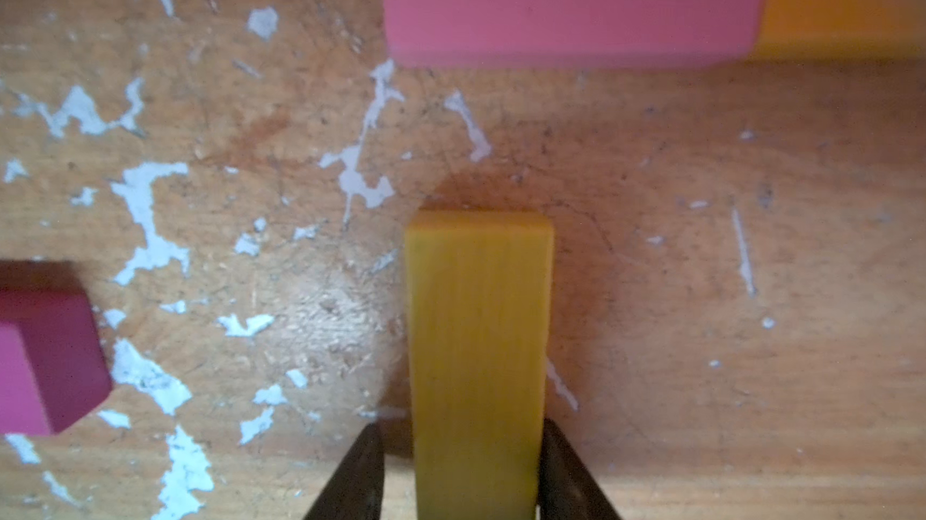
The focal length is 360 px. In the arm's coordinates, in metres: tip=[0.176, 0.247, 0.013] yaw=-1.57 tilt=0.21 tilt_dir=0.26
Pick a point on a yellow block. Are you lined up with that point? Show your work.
Yellow block: at (496, 453)
Going straight down, the gripper lands at: (462, 444)
Offset right in the picture ≈ 0.008 m
Offset up in the picture ≈ 0.010 m (measured parallel to the ground, though from here the point appears below the landing spot)
Picture right, in the arm's axes = (cos(yaw), sin(yaw)) = (cos(-1.57), sin(-1.57)) = (0.001, -1.000)
Picture up, in the arm's axes = (-sin(yaw), cos(yaw)) = (1.000, 0.001)
Move = offset right × picture right + offset up × picture up = 0.008 × (0.001, -1.000) + 0.010 × (1.000, 0.001) = (0.010, -0.008) m
New position = tip + move = (0.176, 0.247) + (0.010, -0.008) = (0.186, 0.239) m
Distance to move = √(0.010² + (-0.008)²) = 0.013 m
Lined up (within 0.02 m)? 0.013 < 0.02, so yes
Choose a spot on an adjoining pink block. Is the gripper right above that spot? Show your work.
Adjoining pink block: at (30, 372)
Going straight down, the gripper lands at: (462, 444)
Offset right in the picture ≈ -0.098 m
Offset up in the picture ≈ 0.024 m
Picture right, in the arm's axes = (cos(yaw), sin(yaw)) = (cos(-1.57), sin(-1.57)) = (0.001, -1.000)
Picture up, in the arm's axes = (-sin(yaw), cos(yaw)) = (1.000, 0.001)
Move = offset right × picture right + offset up × picture up = -0.098 × (0.001, -1.000) + 0.024 × (1.000, 0.001) = (0.024, 0.098) m
New position = tip + move = (0.176, 0.247) + (0.024, 0.098) = (0.200, 0.345) m
Distance to move = √(0.024² + 0.098²) = 0.101 m
Lined up (within 0.02 m)? 0.101 ≥ 0.02, so no
